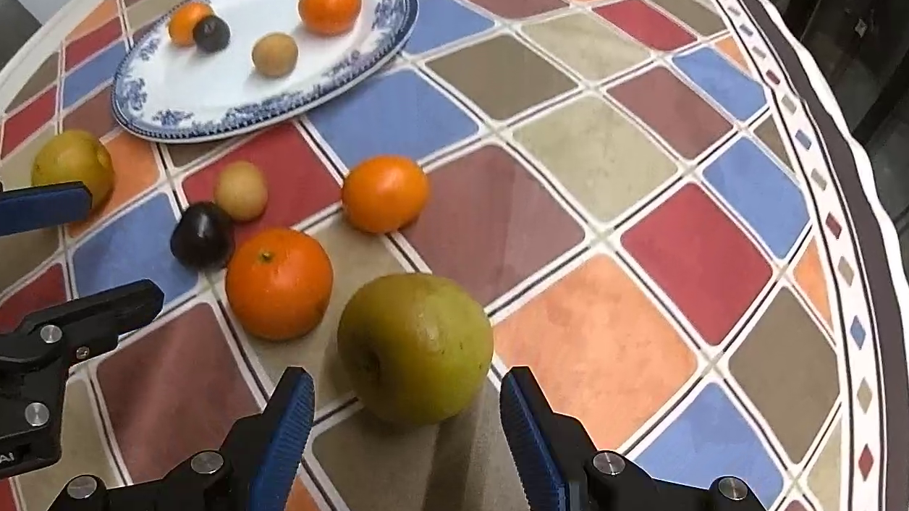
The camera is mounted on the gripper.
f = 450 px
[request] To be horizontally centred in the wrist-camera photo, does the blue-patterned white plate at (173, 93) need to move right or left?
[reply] right
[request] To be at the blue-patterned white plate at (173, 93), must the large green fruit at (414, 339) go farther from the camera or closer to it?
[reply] farther
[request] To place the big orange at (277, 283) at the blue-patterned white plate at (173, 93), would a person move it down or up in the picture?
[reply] up
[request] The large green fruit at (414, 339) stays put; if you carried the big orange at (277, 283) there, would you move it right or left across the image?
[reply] right
